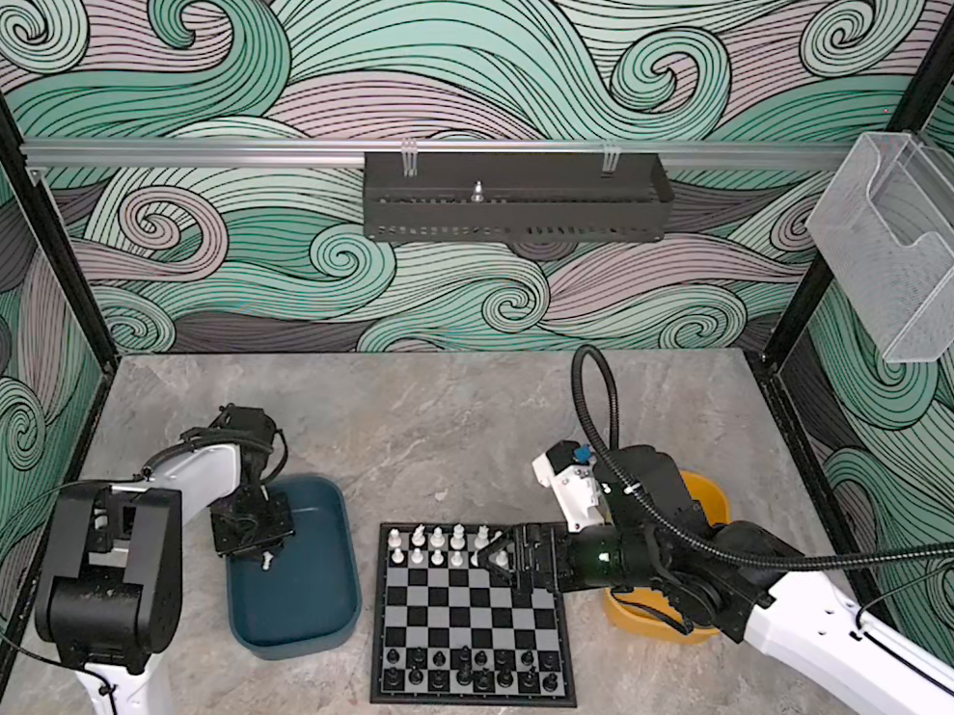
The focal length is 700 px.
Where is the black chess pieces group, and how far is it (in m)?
(475, 669), 0.861 m
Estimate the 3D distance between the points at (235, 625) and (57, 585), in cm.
35.0
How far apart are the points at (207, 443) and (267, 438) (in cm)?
17.4
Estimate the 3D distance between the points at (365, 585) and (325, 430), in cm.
28.7
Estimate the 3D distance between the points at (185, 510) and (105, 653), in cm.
12.6
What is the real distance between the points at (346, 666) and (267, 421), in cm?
32.5
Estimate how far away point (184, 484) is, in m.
0.610
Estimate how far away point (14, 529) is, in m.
0.999
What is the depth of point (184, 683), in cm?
87.5
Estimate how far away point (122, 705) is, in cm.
56.5
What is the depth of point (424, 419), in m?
1.165
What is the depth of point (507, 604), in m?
0.923
